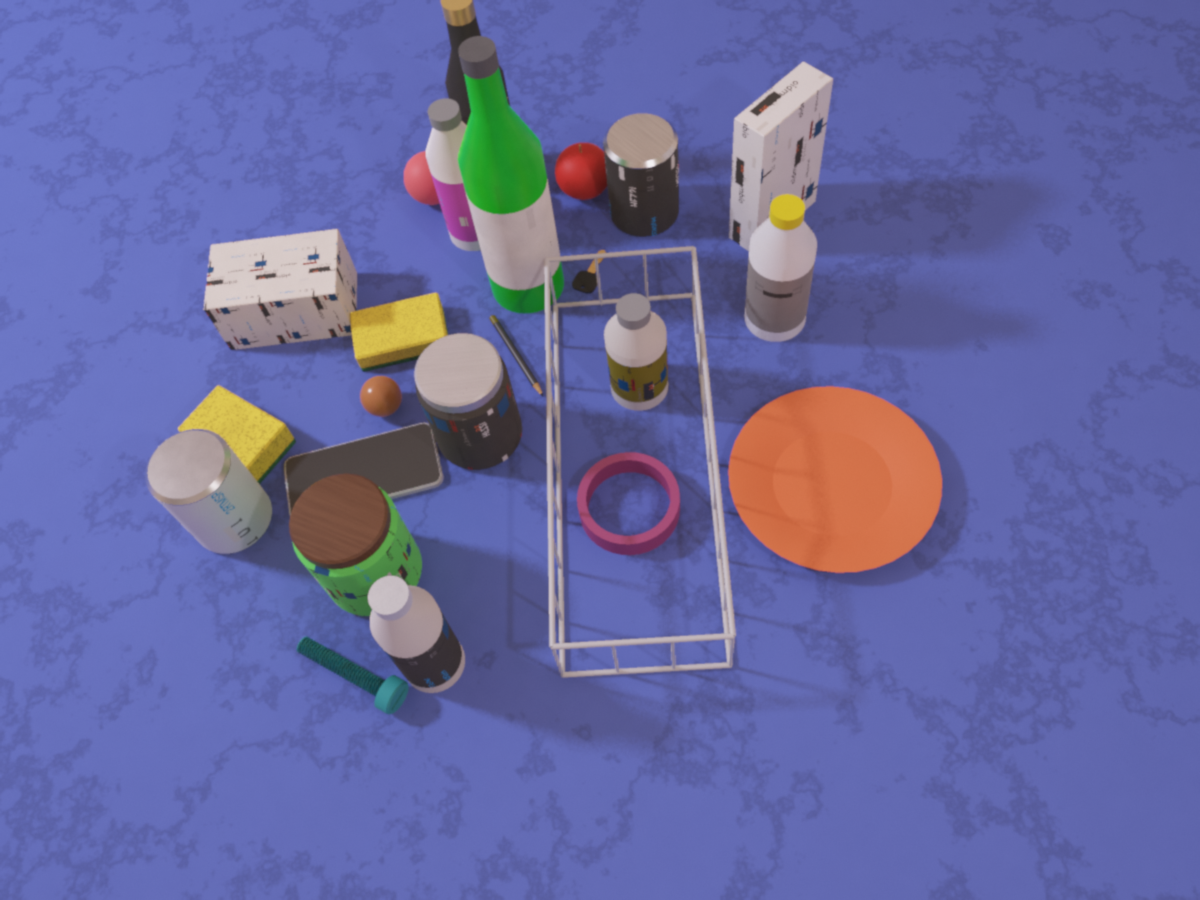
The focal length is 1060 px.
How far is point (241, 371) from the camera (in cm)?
107.7
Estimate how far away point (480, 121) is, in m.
0.889
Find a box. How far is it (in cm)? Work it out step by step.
Position in the image: (281, 289)
Edge pixels: (205, 299), (356, 280)
Size in the image = sqrt((356 - 205)^2 + (299 - 280)^2) = 152 px
Real size: about 14.9 cm
Depth = focal length * real size / size in the image = 1060 * 14.9 / 152 = 103.9 cm
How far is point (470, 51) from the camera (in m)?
0.841
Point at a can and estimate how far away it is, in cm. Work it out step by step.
Position in the image: (209, 491)
Edge pixels: (164, 442), (258, 539)
Size in the image = sqrt((258 - 164)^2 + (539 - 442)^2) = 135 px
Real size: about 12.2 cm
Depth = focal length * real size / size in the image = 1060 * 12.2 / 135 = 95.8 cm
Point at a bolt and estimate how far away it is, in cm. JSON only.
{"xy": [359, 676], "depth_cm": 88.8}
